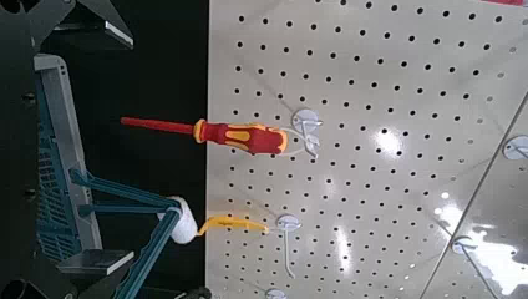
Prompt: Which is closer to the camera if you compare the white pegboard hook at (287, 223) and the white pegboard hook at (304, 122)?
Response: The white pegboard hook at (304, 122).

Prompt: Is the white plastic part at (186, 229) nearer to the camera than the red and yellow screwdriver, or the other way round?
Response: The red and yellow screwdriver.

